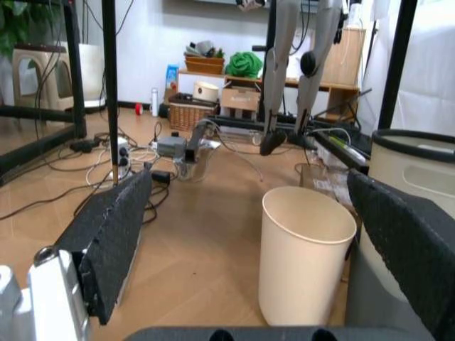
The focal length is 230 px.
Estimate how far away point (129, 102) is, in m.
2.663
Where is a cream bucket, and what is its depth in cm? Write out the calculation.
Position in the image: (302, 252)
Endpoints: (260, 254), (344, 258)
Size in pixels = √((344 − 260)² + (258 − 254)²) = 84 px
Physical size ≈ 19.1 cm
Depth = focal length × physical size / size in pixels = 230 × 19.1 / 84 = 52.3 cm
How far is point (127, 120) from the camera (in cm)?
226.6
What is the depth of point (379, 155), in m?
0.427
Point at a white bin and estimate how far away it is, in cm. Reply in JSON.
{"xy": [409, 166], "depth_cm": 37.4}
